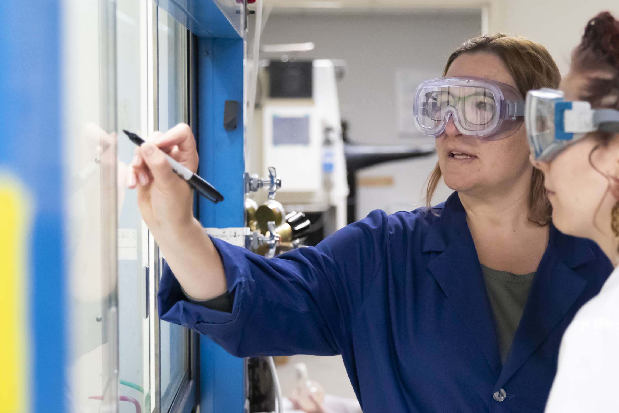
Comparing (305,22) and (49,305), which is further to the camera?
(305,22)

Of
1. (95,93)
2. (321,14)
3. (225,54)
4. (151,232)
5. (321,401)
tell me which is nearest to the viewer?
(95,93)

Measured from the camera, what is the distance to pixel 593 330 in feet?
2.25

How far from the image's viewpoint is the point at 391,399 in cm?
117

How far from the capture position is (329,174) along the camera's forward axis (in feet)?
15.5

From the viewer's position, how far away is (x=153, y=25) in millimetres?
1100

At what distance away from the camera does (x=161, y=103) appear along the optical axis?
1.17m

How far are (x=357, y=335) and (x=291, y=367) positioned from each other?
3.91m

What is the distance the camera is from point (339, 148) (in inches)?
190

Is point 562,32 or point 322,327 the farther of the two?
point 562,32

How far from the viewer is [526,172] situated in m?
1.31

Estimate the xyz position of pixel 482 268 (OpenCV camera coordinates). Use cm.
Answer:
(32, 11, 128)

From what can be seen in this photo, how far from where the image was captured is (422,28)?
619 cm

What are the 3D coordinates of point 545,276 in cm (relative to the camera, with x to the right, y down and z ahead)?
(41, 12, 120)

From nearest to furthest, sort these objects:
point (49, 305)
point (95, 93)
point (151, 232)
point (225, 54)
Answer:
point (49, 305)
point (95, 93)
point (151, 232)
point (225, 54)

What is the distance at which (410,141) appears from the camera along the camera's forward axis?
6.30m

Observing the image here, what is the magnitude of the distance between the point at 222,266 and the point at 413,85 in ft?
17.6

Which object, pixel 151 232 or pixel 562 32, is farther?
pixel 562 32

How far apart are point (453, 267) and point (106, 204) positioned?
2.03 feet

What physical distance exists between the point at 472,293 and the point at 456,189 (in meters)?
0.20

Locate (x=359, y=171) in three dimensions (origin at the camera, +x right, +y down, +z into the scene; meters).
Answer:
(0.44, -0.31, 6.24)

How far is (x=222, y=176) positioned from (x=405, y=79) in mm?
4960

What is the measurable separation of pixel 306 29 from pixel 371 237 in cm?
511
